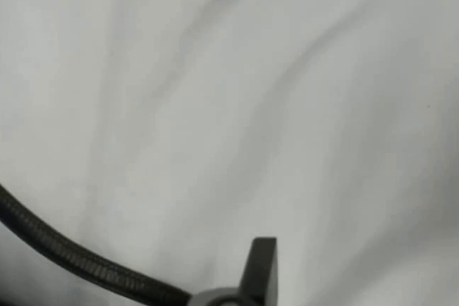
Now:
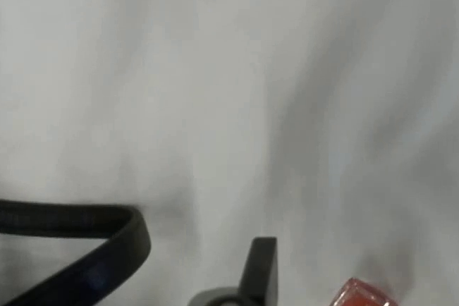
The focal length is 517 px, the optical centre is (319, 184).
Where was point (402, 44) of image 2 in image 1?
[450, 248]
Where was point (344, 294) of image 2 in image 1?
out of view
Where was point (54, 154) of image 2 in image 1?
[153, 237]
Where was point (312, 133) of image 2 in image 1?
[357, 288]
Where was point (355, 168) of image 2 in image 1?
out of view
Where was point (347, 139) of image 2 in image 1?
[382, 301]
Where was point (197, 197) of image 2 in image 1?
hidden
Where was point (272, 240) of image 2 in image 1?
on the gripper
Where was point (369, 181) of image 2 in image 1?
out of view
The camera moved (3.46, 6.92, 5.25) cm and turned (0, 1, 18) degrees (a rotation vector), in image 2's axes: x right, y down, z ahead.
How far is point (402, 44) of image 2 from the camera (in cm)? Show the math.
Match in image 1: (450, 248)
Lens distortion: small
Corrected for the turn = (450, 248) rotated by (0, -1, -18) degrees = (454, 206)
Shift in y = 206 - 44 = 162 px
Pixels from centre = 206 - 184 = 22 px
Depth = (focal length * move down - pixels from centre * move ahead) / shift = (517 * 6.92 - 22 * 5.25) / 162 = (3577.64 - 115.5) / 162 = 3462.14 / 162 = 21.4 cm
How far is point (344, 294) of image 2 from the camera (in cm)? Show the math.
Match in image 1: out of view, so can't triangulate
Depth: about 23.7 cm
